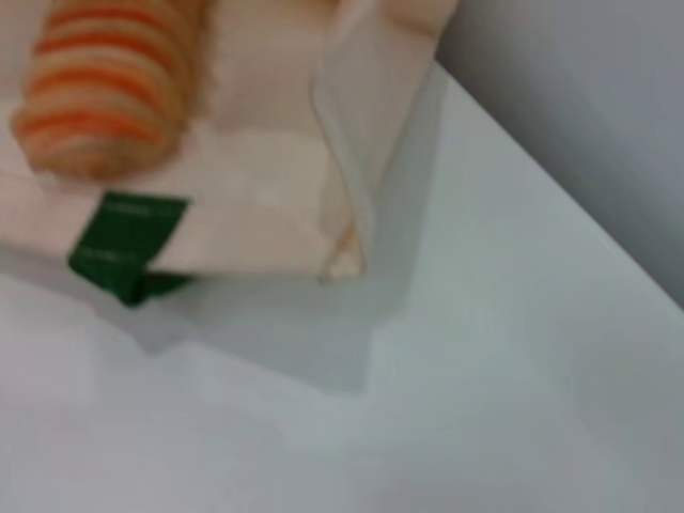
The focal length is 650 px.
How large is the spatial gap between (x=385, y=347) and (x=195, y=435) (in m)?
0.08

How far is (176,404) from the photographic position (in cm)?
24.5

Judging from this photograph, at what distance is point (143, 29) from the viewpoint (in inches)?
10.31

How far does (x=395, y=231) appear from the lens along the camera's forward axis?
0.963 ft

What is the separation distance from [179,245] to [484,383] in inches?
5.25

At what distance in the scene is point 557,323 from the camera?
0.928ft

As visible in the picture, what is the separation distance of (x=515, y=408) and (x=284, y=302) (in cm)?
10.3

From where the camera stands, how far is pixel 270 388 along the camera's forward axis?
253 millimetres

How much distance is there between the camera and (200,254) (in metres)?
0.23

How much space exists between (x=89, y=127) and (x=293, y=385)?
12.6 cm

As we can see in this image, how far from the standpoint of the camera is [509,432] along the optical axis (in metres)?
0.26

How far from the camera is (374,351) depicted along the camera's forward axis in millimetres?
266

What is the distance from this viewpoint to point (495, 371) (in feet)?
0.88

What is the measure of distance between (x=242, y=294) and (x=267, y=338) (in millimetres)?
22

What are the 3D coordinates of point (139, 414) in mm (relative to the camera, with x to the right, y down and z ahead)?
(-78, 58, 241)

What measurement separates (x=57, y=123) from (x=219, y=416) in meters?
0.13

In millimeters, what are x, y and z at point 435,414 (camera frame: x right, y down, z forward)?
(34, 62, 257)

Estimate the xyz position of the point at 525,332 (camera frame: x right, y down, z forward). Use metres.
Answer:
(0.076, 0.032, 0.279)
